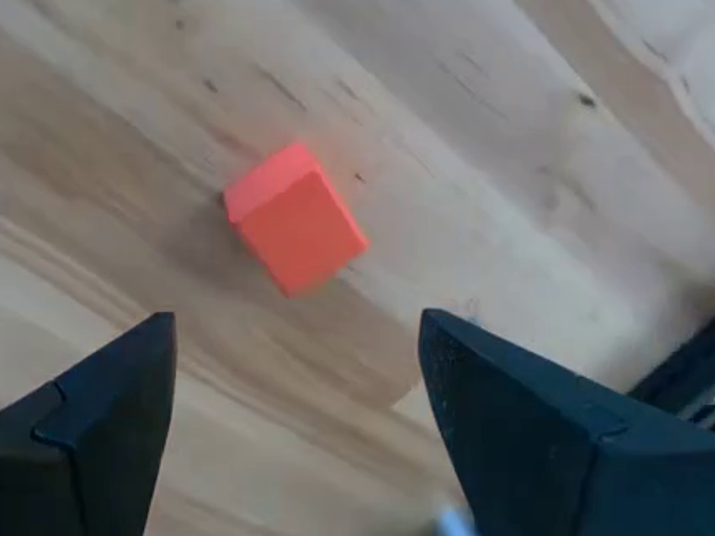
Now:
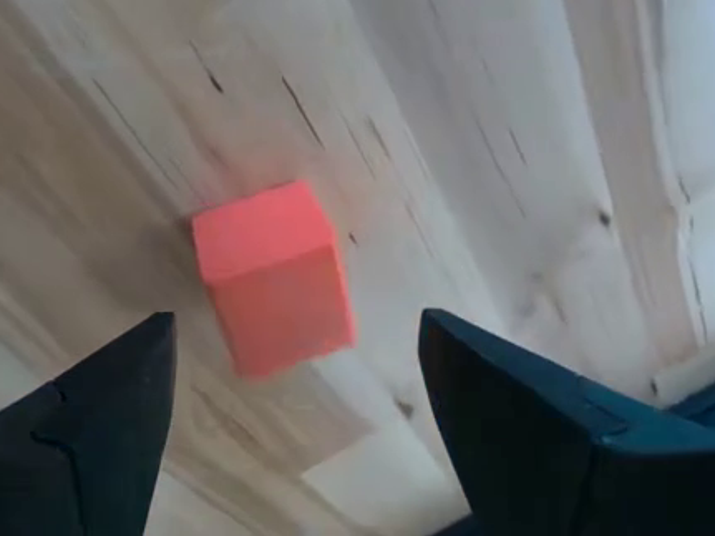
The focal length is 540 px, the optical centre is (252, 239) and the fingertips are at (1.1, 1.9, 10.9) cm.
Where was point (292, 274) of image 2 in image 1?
[297, 206]
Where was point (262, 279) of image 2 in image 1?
[272, 212]
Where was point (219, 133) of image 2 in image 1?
[226, 122]
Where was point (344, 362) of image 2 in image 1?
[380, 279]
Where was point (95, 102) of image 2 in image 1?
[132, 124]
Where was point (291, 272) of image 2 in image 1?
[295, 205]
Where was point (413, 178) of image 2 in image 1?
[392, 114]
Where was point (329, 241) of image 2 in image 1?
[313, 169]
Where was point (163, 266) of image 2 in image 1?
[216, 237]
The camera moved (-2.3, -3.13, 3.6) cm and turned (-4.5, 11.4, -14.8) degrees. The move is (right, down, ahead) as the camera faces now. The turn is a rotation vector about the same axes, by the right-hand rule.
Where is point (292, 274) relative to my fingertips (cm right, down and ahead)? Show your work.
Same point in image 1: (297, 206)
Lens distortion: small
Corrected for the turn = (297, 206) rotated by (4.5, -11.4, 14.8) degrees = (203, 162)
Disparity in y = 162 - 274 = -112 px
Pixels from centre = 162 - 239 = -77 px
Depth = (focal length * move down - pixels from centre * move ahead) / disparity = (540 * (-3.13) - (-77) * 3.6) / (-112) = (-1690.2 - (-277.2)) / (-112) = -1413 / (-112) = 12.6 cm
Right of the camera = (x - centre x) * depth / focal length = (292 - 252) * 12.6 / 540 = 0.9 cm
Down from the camera = (y - centre y) * depth / focal length = (274 - 239) * 12.6 / 540 = 0.8 cm
Offset = (right, down, depth) - fingertips = (0.9, 0.8, 12.6) - (1.1, 1.9, 10.9) = (-0.2, -1.1, 1.7) cm
Between the fingers? no
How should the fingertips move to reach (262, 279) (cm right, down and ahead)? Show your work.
Same point in image 1: (272, 212)
Lens distortion: small
Corrected for the turn = (272, 212) rotated by (4.5, -11.4, 14.8) degrees = (177, 161)
Disparity in y = 161 - 279 = -118 px
Pixels from centre = 161 - 239 = -78 px
Depth = (focal length * move down - pixels from centre * move ahead) / disparity = (540 * (-3.13) - (-78) * 3.6) / (-118) = (-1690.2 - (-280.8)) / (-118) = -1409.4 / (-118) = 11.9 cm
Right of the camera = (x - centre x) * depth / focal length = (262 - 252) * 11.9 / 540 = 0.2 cm
Down from the camera = (y - centre y) * depth / focal length = (279 - 239) * 11.9 / 540 = 0.9 cm
Offset = (right, down, depth) - fingertips = (0.2, 0.9, 11.9) - (1.1, 1.9, 10.9) = (-0.9, -1.0, 1.0) cm
Between the fingers? maybe
